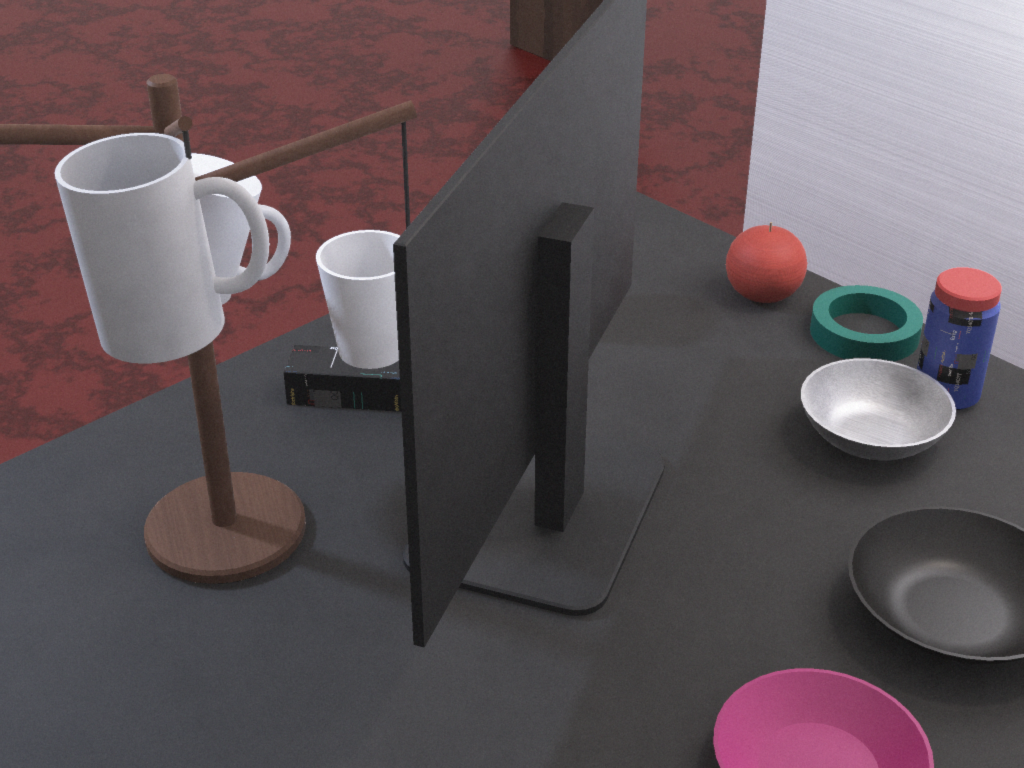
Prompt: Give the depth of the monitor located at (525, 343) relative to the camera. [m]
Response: 1.1

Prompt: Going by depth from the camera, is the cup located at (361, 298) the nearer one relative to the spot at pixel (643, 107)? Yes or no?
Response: Yes

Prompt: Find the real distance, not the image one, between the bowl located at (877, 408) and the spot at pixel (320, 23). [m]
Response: 3.1

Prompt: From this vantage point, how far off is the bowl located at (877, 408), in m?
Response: 1.4

